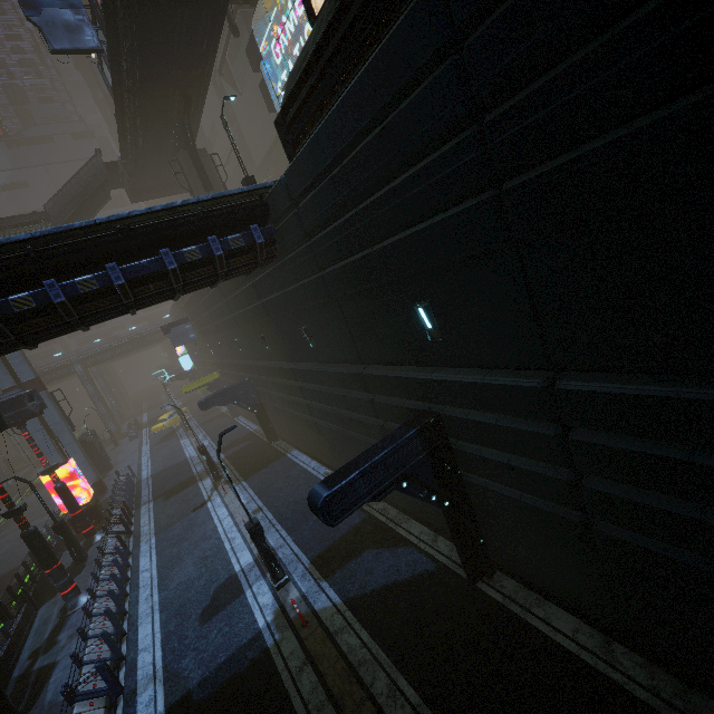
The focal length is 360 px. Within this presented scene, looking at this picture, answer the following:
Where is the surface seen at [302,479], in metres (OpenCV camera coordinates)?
(-2.81, 6.34, 18.53)

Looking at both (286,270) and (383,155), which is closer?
(383,155)

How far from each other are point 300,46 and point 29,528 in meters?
28.9

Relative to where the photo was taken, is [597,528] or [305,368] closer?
[597,528]

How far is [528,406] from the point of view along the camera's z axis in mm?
6422

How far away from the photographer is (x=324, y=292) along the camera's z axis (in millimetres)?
10711

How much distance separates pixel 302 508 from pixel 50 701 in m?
9.50

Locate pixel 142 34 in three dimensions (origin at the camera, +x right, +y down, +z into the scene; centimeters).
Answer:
(-1056, -1587, 1755)

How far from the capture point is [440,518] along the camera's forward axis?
37.4 feet

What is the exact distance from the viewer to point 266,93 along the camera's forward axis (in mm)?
27391

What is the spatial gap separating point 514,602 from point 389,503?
5.91 metres

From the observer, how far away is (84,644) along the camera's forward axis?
13.0 meters

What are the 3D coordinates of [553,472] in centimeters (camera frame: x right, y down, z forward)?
(368, 216, 667)

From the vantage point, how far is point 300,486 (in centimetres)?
1786

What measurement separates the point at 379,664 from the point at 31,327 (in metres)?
11.7

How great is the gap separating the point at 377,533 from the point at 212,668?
604 cm

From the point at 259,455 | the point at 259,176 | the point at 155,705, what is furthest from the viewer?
the point at 259,176

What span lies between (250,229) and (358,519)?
11.1 meters

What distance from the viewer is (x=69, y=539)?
1858 centimetres

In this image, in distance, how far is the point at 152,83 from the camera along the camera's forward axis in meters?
21.0

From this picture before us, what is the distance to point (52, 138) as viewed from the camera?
79.2 m

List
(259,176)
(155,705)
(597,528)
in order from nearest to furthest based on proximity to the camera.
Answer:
(597,528), (155,705), (259,176)

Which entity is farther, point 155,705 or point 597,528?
point 155,705
